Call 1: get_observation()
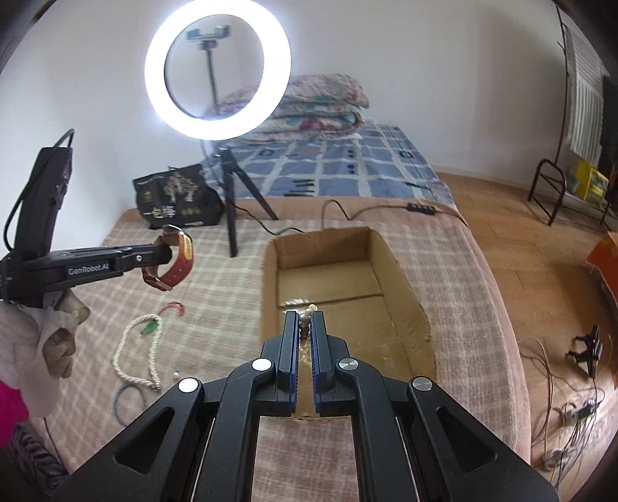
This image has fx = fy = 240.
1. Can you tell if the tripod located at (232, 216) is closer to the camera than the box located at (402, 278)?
No
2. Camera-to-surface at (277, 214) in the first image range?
52.6 cm
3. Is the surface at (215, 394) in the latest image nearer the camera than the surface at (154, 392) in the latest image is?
Yes
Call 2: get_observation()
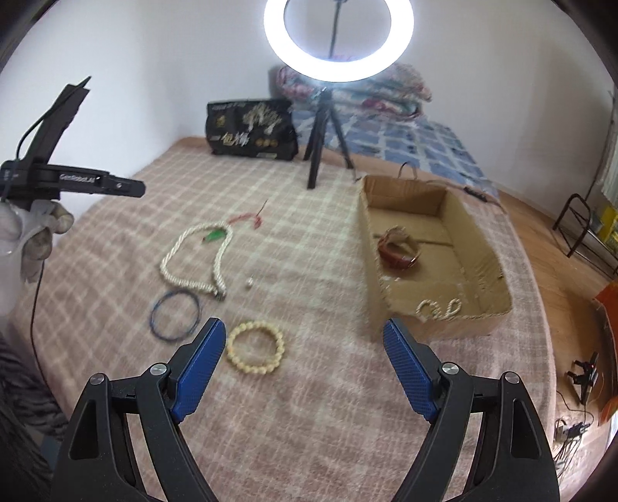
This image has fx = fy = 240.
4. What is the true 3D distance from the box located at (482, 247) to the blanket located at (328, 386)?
27.0 cm
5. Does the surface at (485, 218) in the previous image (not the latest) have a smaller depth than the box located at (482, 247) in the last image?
No
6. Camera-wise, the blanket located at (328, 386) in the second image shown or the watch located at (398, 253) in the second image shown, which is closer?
The blanket
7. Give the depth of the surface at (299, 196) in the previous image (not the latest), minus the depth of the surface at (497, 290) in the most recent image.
35.5 cm
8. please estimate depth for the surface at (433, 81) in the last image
103.6 cm
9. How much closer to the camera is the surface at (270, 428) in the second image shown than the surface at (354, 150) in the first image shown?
70.4 cm
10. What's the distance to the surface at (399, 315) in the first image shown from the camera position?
28.1 cm
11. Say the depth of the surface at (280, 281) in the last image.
28.5 cm
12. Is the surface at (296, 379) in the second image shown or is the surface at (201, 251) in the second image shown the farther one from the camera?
The surface at (201, 251) in the second image shown
